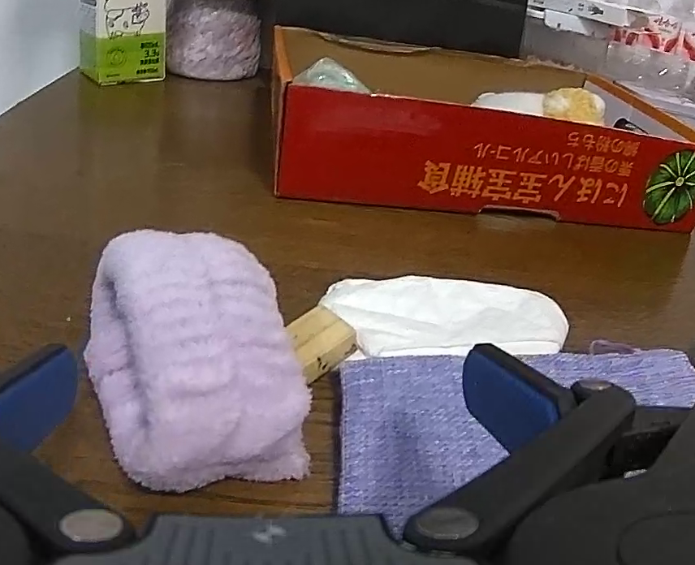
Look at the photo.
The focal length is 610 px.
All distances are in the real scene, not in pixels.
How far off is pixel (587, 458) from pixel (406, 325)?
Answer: About 6.5 inches
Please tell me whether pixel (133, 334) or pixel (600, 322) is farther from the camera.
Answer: Pixel (600, 322)
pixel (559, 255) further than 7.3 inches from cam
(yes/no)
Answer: Yes
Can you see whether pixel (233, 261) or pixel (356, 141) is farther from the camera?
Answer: Pixel (356, 141)
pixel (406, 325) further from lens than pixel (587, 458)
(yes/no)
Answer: Yes
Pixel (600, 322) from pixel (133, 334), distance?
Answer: About 9.0 inches
